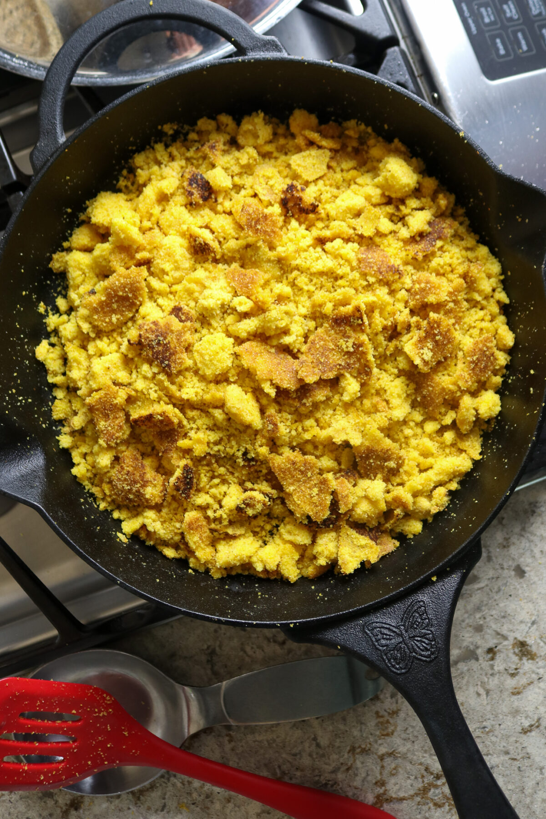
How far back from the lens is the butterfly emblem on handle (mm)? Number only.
417
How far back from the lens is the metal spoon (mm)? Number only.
510
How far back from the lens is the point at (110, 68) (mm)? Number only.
495
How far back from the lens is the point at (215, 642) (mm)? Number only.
528
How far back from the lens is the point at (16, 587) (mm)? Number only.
506
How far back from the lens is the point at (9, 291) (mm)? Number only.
451
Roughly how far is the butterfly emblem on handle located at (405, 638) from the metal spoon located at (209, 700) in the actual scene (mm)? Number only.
160
